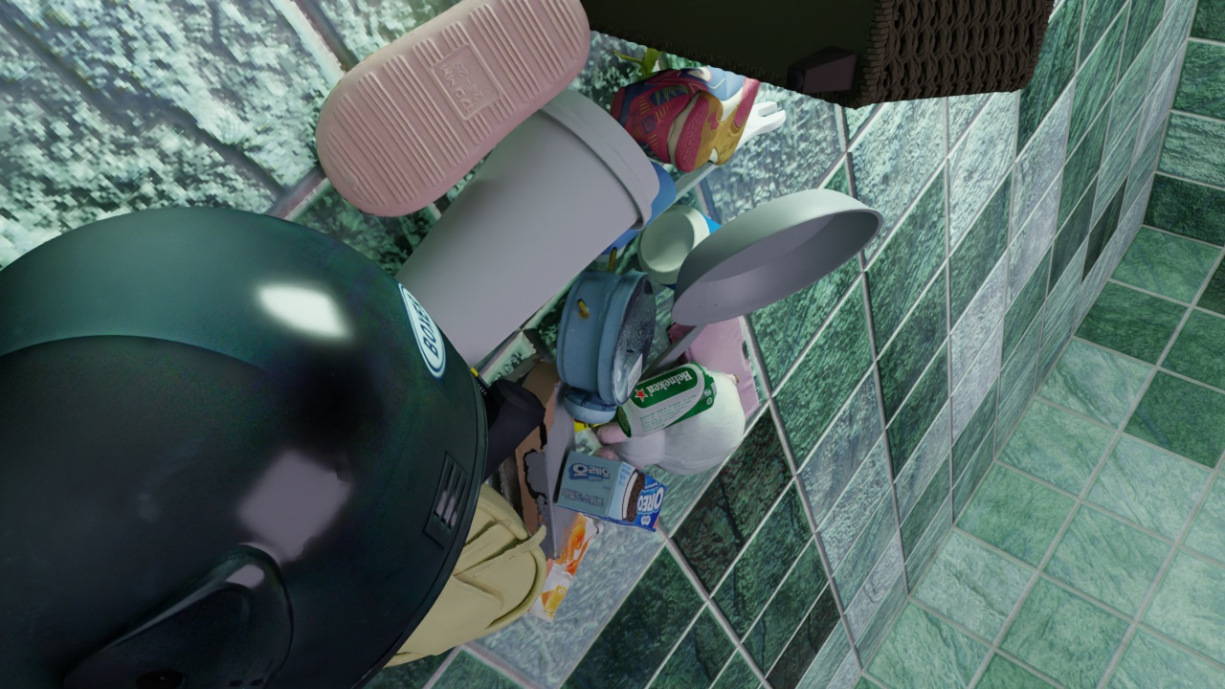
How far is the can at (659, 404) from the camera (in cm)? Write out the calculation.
Edge pixels: (615, 420), (713, 378)
Physical size across the view ≈ 10.8 cm
Size in pixels = √((713 − 615)² + (420 − 378)²) = 107 px
Focal length ≈ 880 px
Depth = focal length × physical size ÷ size in pixels = 880 × 10.8 ÷ 107 = 88.8 cm
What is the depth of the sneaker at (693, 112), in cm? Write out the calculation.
Edge pixels: (610, 108), (752, 108)
Physical size across the view ≈ 12.7 cm
Size in pixels = 752 − 610 = 142 px
Depth = focal length × physical size ÷ size in pixels = 880 × 12.7 ÷ 142 = 78.7 cm
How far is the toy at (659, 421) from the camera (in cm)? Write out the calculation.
Edge pixels: (597, 429), (745, 428)
Physical size across the view ≈ 16.3 cm
Size in pixels = √((745 − 597)² + (429 − 428)²) = 148 px
Depth = focal length × physical size ÷ size in pixels = 880 × 16.3 ÷ 148 = 96.9 cm
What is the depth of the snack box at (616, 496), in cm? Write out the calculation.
Edge pixels: (559, 476), (663, 503)
Physical size across the view ≈ 11.1 cm
Size in pixels = √((663 − 559)² + (503 − 476)²) = 107 px
Depth = focal length × physical size ÷ size in pixels = 880 × 11.1 ÷ 107 = 91.3 cm
